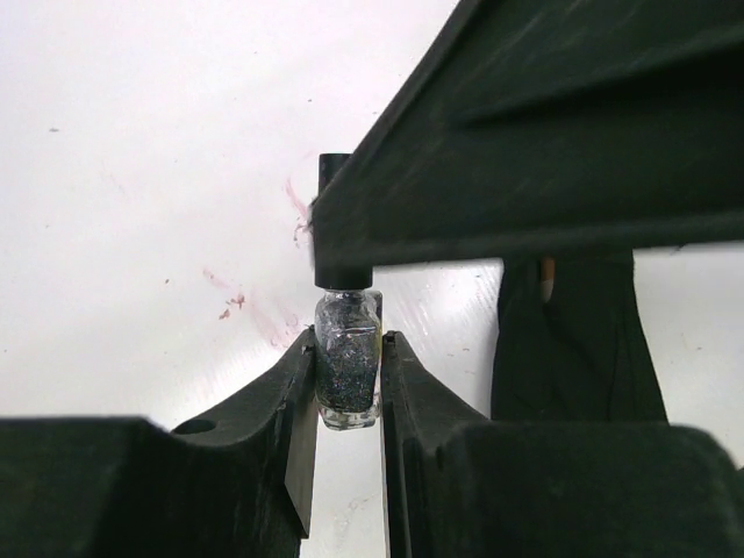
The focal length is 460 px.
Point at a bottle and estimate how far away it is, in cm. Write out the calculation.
Pixel: (347, 322)
Edge pixels: (316, 347), (380, 347)
Apparent span = 380 - 316 = 64 px
Actual span ~ 1.7 cm
Distance = focal length * actual span / apparent span = 460 * 1.7 / 64 = 12.2 cm
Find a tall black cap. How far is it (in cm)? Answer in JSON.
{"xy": [329, 278], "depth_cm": 12.0}
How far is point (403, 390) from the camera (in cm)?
9.6
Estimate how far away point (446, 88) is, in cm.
7.2
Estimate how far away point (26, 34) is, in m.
0.43
